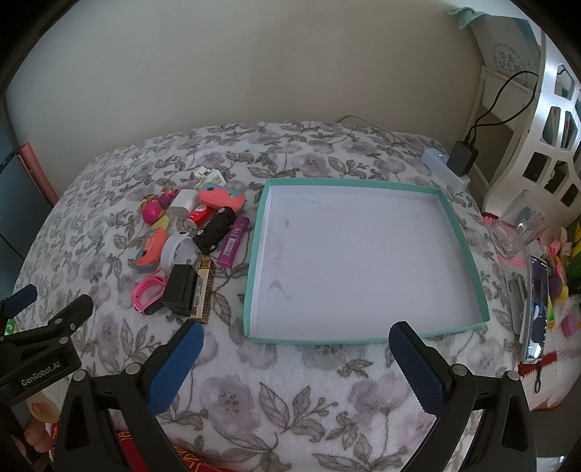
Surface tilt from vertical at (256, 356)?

90 deg

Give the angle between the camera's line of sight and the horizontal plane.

52 deg

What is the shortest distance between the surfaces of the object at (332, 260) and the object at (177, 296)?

6.1 cm

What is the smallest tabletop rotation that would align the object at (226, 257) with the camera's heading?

16 deg

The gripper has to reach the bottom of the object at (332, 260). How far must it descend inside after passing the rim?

2.3 cm

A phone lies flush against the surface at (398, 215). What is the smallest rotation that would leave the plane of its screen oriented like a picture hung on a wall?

90 deg

